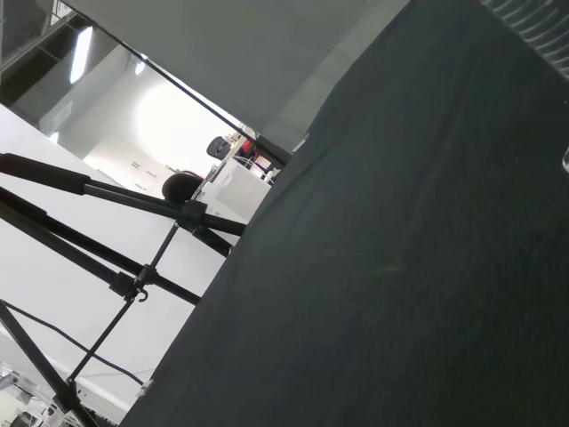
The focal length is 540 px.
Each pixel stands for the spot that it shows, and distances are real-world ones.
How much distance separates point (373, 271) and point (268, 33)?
1.90 m

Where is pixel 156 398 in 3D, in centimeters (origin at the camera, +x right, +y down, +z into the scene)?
(-12.2, 17.3, 51.5)

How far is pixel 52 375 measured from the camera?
2.788 feet

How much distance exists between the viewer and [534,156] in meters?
0.19

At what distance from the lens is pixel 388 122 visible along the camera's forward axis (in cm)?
41.9

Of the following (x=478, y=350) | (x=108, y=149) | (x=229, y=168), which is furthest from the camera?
(x=108, y=149)

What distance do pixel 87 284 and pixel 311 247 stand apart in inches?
82.21

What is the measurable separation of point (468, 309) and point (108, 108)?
7.99 m

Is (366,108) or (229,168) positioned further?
(229,168)

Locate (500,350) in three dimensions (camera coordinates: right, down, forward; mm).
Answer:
(56, 36, 144)

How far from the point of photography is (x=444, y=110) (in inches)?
12.36

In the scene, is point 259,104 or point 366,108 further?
point 259,104

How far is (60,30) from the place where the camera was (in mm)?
7652

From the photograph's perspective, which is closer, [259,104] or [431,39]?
[431,39]

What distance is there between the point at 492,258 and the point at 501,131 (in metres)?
0.08

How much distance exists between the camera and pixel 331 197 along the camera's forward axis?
42.3 centimetres

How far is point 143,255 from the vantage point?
2.45m

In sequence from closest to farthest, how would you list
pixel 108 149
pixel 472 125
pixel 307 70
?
pixel 472 125
pixel 307 70
pixel 108 149

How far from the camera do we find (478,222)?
0.646 feet

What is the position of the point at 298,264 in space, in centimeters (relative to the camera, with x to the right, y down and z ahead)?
(0.8, 3.5, 37.9)

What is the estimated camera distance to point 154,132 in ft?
25.24

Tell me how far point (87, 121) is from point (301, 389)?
7.83 meters

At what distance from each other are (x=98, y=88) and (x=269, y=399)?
8018mm
